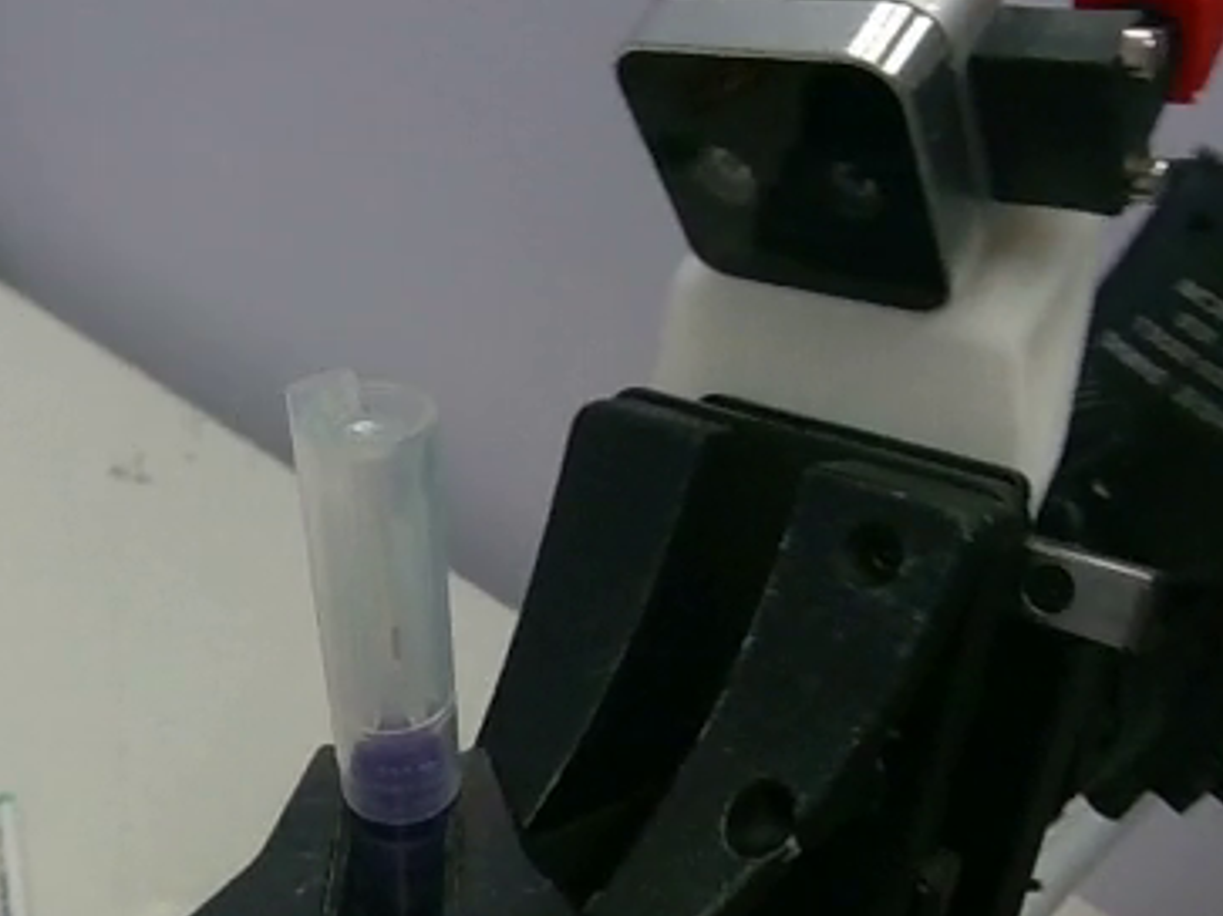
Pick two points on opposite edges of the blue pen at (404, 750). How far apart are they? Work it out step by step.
Physical size ≈ 1.0 cm
Edge pixels: (338, 758), (455, 744)
Apparent size = √((455 - 338)² + (758 - 744)²) = 118 px
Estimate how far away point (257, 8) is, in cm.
80.3
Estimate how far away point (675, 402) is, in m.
0.178
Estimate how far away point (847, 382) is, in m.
0.176
